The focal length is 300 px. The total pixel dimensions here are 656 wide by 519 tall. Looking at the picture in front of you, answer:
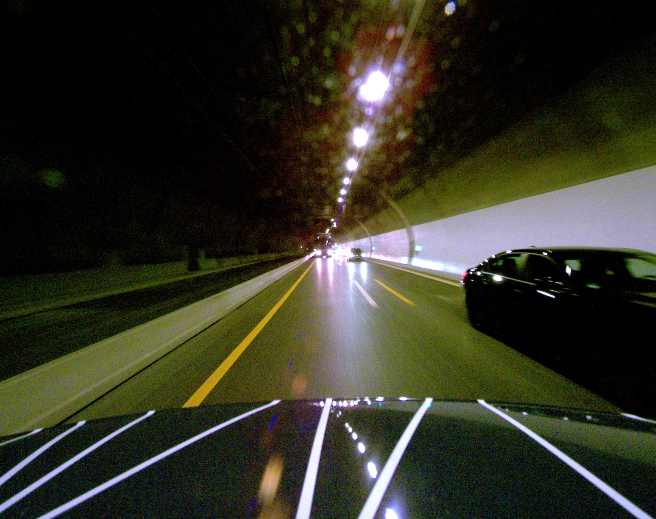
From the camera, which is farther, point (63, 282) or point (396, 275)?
point (396, 275)

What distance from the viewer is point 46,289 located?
10.4 metres

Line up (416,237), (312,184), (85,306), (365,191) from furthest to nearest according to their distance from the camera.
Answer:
1. (312,184)
2. (365,191)
3. (416,237)
4. (85,306)

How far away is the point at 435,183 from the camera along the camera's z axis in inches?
579

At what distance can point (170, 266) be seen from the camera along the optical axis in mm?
18598

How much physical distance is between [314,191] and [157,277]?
2007 cm

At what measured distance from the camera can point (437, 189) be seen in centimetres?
1504

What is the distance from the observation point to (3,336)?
6.43 meters

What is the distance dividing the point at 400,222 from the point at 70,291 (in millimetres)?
21654

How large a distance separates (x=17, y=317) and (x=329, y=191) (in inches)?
1093

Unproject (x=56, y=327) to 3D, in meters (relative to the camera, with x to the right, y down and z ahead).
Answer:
(-6.43, 1.59, 7.11)

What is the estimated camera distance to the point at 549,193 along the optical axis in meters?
8.55

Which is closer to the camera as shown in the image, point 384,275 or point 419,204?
point 384,275

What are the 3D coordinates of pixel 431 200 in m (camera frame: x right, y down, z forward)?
(5.90, -3.37, 16.71)

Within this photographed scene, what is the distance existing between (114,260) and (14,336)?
8.37 meters

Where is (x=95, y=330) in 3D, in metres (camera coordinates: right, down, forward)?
(-5.13, 1.56, 6.64)

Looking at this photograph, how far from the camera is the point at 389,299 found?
9.23m

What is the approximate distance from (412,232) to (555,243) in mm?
14197

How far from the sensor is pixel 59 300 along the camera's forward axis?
10.4 m

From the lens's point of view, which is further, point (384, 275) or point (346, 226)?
point (346, 226)

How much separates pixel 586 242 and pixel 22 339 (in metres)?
13.3

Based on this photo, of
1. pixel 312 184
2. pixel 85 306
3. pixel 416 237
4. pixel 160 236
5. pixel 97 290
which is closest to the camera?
pixel 85 306

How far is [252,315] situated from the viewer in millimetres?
7559
